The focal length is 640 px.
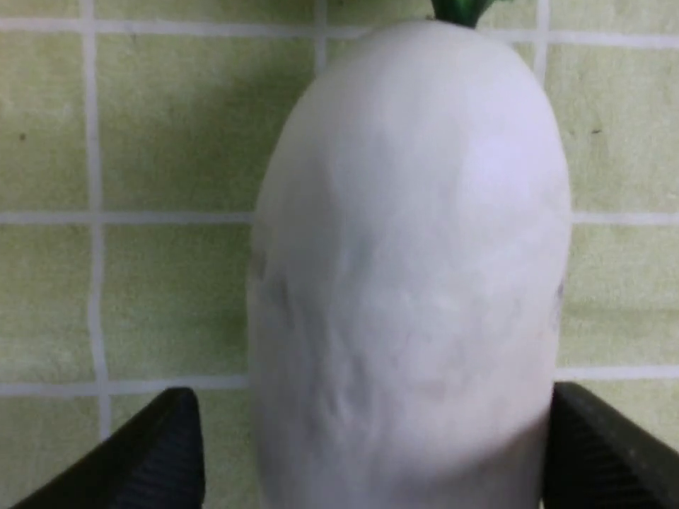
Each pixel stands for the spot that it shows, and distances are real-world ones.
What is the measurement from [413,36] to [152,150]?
0.226 ft

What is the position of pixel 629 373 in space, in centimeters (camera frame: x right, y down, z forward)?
(7.2, 2.9, 15.8)

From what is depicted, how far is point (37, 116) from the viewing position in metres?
0.141

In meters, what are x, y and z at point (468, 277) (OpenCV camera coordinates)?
(0.019, 0.003, 0.092)

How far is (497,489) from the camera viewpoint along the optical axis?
0.099m

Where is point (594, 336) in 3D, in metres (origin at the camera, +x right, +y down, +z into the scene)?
(0.062, 0.020, 0.156)

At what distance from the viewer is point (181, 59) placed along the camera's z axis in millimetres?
142

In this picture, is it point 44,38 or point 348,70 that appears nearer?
point 348,70

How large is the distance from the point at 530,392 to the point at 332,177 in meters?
0.046

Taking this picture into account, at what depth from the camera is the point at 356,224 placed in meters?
0.091

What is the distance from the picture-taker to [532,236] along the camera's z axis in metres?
0.096

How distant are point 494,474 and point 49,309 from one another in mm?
102

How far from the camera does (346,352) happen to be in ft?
0.304

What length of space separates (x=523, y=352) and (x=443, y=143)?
0.034 meters

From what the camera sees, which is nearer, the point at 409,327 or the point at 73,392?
the point at 409,327

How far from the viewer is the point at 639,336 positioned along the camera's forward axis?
0.515 feet

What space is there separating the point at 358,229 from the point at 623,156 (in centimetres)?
9.1

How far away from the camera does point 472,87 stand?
95mm

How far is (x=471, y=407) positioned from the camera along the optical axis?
0.312 ft

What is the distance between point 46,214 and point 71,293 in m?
0.018

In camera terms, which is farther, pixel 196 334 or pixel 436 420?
pixel 196 334
